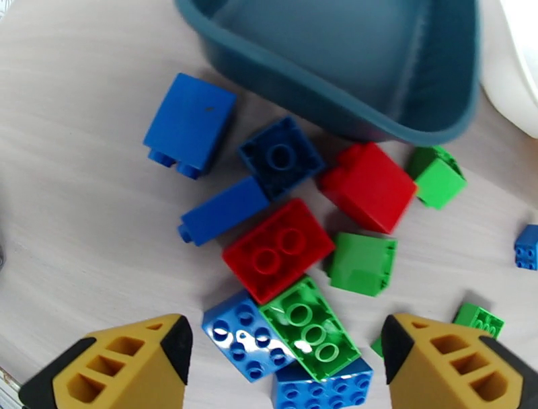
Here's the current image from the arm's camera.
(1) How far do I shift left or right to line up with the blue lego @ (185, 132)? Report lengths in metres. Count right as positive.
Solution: -0.04
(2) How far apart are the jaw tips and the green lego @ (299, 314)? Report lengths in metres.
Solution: 0.05
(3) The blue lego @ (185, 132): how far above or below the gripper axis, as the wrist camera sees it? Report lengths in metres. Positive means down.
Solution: -0.06
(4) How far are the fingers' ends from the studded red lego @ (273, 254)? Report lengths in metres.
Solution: 0.05
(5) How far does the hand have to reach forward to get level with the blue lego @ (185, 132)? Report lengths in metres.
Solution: 0.06
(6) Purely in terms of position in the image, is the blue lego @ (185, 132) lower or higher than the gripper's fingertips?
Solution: higher
